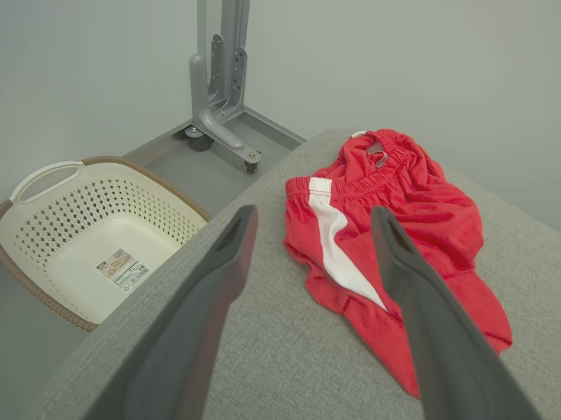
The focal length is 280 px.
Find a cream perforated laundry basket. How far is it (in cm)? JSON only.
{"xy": [87, 233], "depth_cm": 53.7}
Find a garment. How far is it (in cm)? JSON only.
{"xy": [437, 226], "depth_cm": 23.8}
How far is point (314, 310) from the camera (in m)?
0.22
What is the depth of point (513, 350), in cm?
22.6
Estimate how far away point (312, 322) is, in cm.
21.2
